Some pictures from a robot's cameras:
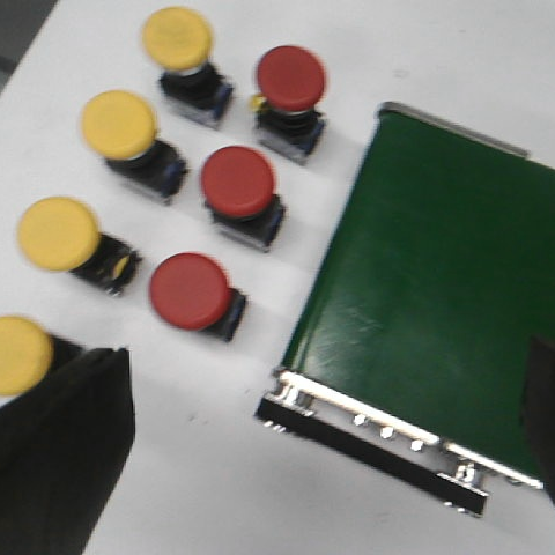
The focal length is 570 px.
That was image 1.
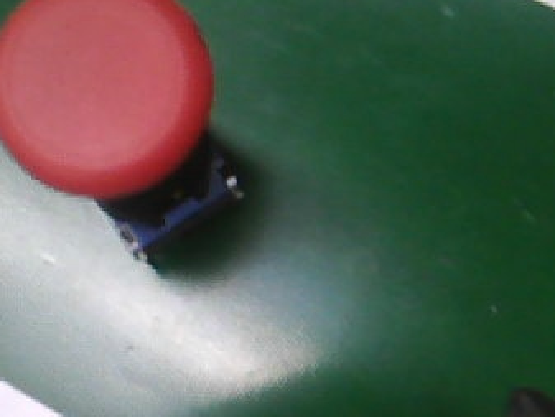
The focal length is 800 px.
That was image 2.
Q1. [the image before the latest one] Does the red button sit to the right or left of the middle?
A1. left

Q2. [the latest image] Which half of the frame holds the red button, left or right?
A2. left

